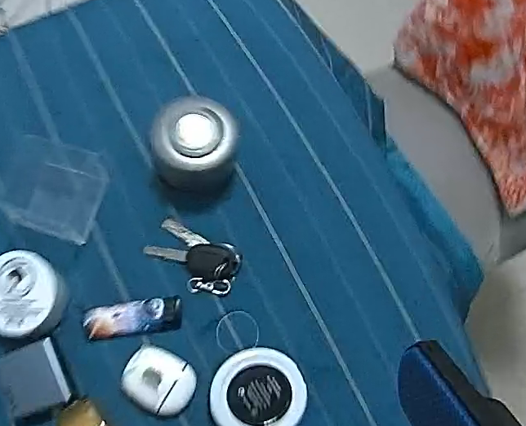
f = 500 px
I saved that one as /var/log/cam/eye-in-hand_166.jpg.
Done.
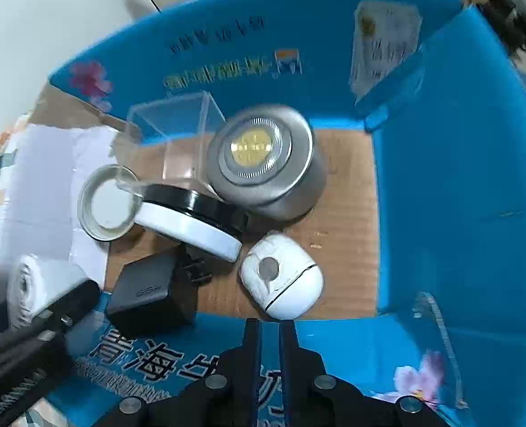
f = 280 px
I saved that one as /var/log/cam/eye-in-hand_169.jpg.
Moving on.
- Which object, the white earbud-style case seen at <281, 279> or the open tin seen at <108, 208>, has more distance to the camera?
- the open tin
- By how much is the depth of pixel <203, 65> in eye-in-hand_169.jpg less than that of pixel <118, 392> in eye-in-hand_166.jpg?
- 14.8 centimeters
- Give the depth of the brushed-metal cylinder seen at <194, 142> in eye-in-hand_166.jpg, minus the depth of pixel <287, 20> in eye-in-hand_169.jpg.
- 20.9 centimeters
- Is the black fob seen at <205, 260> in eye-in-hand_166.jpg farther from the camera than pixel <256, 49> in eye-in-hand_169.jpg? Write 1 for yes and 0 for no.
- 1
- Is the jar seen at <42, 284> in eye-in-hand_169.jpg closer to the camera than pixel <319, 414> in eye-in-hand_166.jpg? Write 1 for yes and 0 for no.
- 1
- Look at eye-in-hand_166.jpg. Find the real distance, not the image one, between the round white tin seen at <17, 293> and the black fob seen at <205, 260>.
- about 13.3 centimeters
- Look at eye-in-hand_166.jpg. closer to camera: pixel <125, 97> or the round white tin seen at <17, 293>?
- the round white tin seen at <17, 293>
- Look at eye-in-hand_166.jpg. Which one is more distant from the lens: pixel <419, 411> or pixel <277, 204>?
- pixel <277, 204>
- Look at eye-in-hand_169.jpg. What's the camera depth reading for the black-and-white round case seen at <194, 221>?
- about 14.1 centimeters
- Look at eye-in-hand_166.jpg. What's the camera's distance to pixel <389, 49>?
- about 126.2 centimeters
